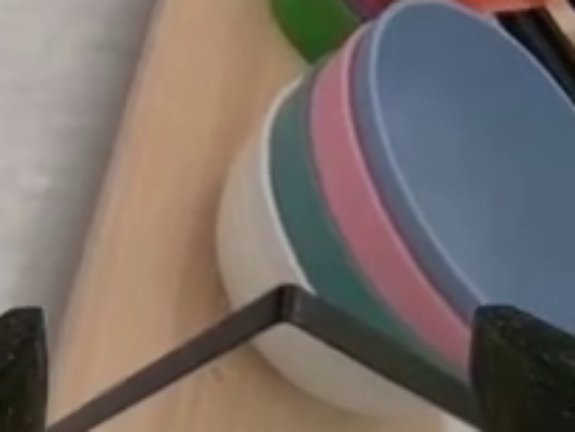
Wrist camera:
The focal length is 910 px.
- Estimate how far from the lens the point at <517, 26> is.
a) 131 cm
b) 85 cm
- b)
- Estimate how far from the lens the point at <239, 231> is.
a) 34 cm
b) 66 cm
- a)
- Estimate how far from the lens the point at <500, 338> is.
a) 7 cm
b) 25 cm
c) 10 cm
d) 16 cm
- c)
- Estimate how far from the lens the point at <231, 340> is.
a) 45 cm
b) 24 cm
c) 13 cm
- b)
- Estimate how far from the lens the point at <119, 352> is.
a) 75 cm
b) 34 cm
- b)
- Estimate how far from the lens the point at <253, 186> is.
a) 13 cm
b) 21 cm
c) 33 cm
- c)
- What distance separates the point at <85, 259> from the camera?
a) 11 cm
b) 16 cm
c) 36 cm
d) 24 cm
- c)
